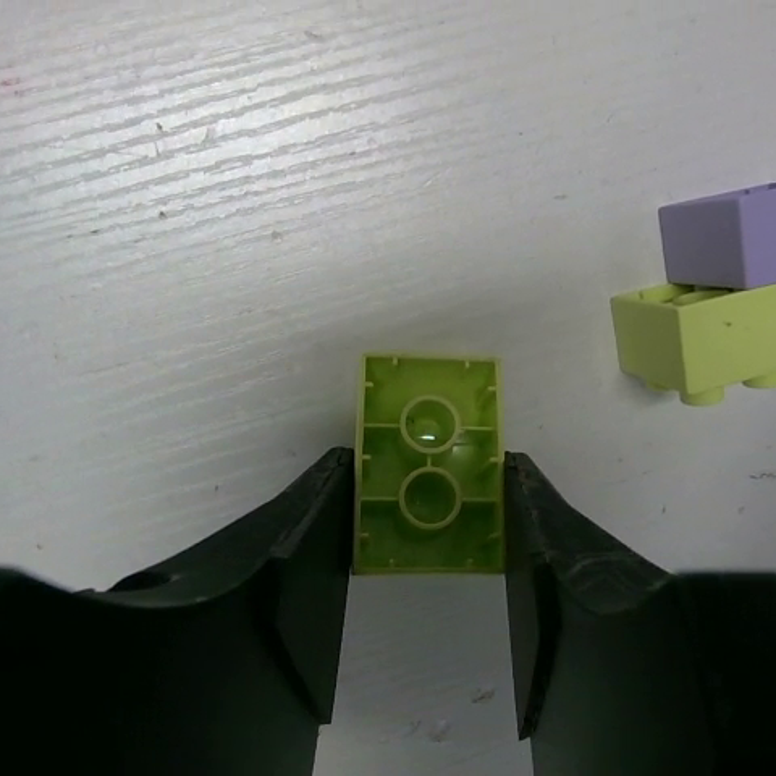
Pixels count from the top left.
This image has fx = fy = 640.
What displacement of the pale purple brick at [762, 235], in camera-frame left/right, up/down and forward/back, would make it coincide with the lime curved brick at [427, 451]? Left: 6.9 centimeters; down: 4.5 centimeters; forward: 0.4 centimeters
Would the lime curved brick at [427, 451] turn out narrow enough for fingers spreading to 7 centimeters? Yes
